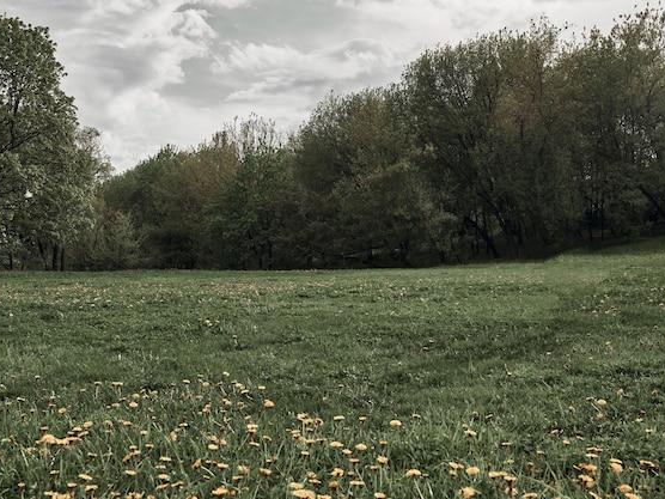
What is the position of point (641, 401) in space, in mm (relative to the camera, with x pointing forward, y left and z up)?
(5460, -3239, -1592)

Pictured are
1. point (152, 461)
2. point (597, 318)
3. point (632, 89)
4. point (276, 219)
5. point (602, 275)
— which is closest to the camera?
point (152, 461)

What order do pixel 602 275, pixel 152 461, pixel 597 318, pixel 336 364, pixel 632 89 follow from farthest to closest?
pixel 632 89 → pixel 602 275 → pixel 597 318 → pixel 336 364 → pixel 152 461

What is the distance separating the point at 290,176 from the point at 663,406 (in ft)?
132

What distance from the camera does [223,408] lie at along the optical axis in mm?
5130

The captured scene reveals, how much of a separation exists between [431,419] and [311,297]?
32.0 feet

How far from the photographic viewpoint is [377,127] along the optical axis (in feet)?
123

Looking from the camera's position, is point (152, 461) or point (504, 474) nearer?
point (504, 474)

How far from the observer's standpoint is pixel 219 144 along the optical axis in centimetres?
5054

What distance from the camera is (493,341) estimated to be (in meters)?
8.86

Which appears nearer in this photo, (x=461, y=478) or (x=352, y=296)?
(x=461, y=478)

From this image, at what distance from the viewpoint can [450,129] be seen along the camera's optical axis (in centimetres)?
3972

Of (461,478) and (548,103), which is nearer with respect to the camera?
(461,478)

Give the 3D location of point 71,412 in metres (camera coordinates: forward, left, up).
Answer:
(5.40, 2.75, -1.71)

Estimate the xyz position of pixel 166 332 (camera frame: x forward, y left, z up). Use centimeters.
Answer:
(1007, 325, -162)

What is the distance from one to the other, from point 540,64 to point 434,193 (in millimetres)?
11499

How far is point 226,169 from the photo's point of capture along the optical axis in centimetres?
4706

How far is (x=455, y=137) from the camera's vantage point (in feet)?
133

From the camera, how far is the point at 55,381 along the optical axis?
684 cm

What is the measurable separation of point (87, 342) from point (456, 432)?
24.6 feet

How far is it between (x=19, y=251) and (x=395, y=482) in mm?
48407

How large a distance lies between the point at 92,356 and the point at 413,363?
5.14 meters

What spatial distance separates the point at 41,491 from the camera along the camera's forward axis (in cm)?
321
